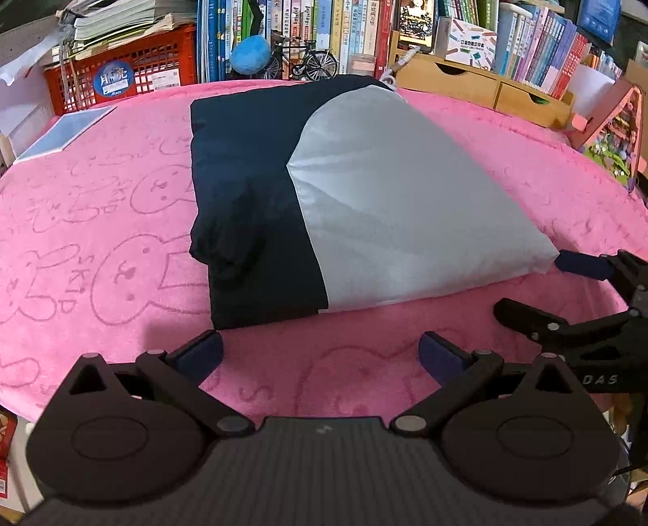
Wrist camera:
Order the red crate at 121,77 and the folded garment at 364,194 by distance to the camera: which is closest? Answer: The folded garment
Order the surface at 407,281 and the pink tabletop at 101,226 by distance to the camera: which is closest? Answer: The surface at 407,281
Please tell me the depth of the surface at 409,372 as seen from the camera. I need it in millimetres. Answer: 145 mm
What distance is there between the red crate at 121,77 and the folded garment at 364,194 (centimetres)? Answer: 55.9 cm
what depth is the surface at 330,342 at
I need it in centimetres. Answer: 15.5 cm
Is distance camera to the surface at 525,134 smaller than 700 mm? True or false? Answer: True
